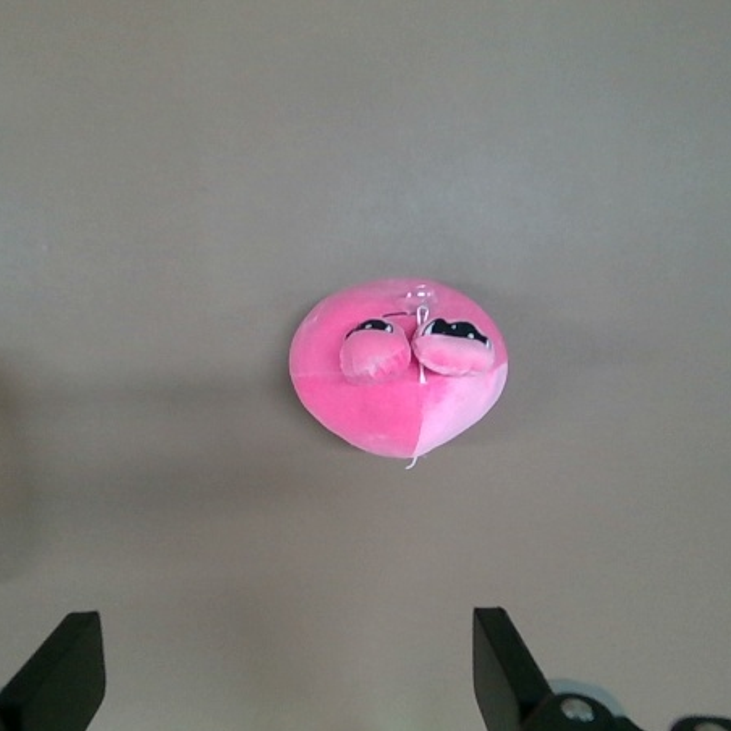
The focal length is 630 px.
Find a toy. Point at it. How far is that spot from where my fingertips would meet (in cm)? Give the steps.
Where the fingertips would meet: at (289, 618), depth ≈ 16.4 cm
Toy: at (397, 356), depth ≈ 42.4 cm
Ahead = object depth − fingertip depth = 42.4 − 16.4 = 26.0 cm
Right of the fingertips ≈ 5.6 cm
Down from the fingertips ≈ -8.3 cm
Total distance = √(ahead² + right² + down²) = √(26.0² + 5.6² + (-8.3)²) = 27.9 cm
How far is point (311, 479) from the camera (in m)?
0.640
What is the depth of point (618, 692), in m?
0.669
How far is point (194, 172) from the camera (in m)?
0.591
